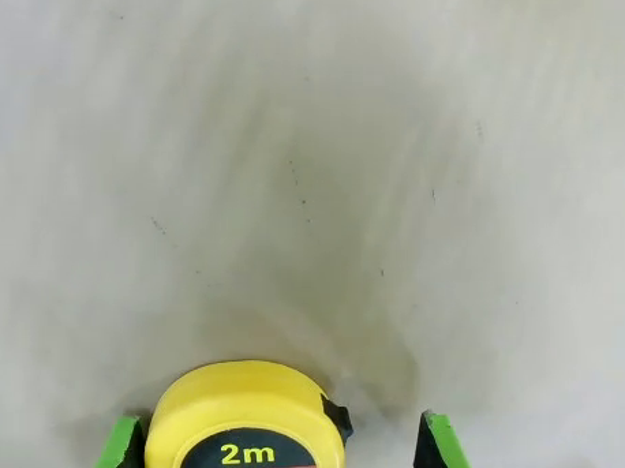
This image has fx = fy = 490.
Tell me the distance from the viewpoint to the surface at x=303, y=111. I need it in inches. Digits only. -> 4.7
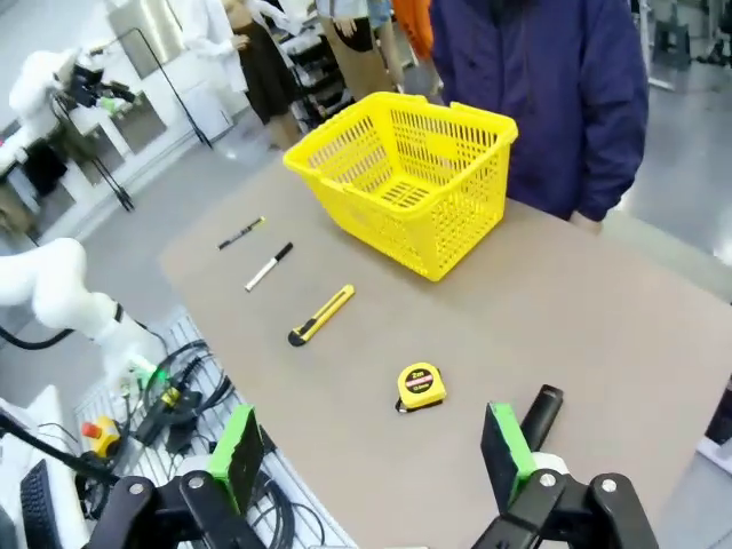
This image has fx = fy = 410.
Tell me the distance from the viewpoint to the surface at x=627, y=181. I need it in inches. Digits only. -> 27.9
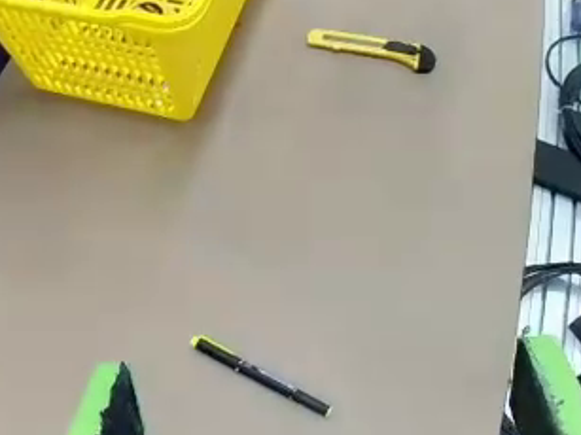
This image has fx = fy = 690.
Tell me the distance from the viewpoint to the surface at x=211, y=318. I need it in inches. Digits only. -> 23.7
